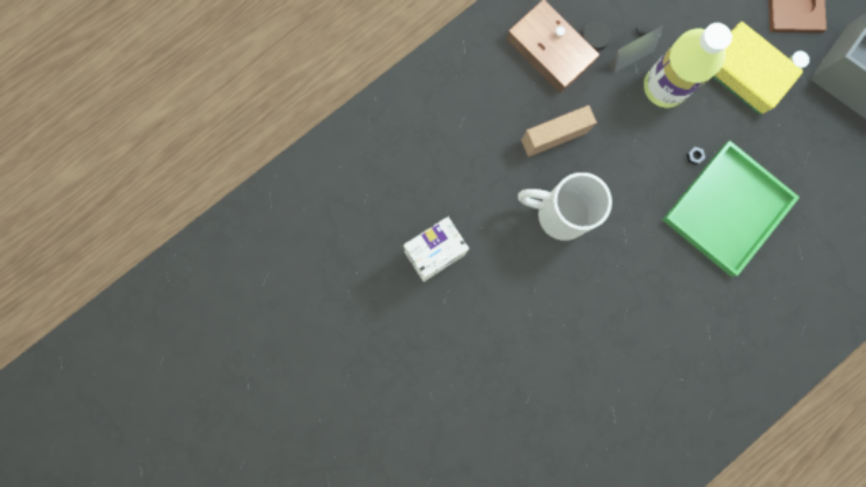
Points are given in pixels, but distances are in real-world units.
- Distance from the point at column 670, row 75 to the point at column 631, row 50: 7.7 centimeters
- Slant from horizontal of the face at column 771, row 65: 0 degrees
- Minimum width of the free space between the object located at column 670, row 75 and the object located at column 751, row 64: 2.5 centimeters
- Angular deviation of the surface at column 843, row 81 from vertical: 0 degrees
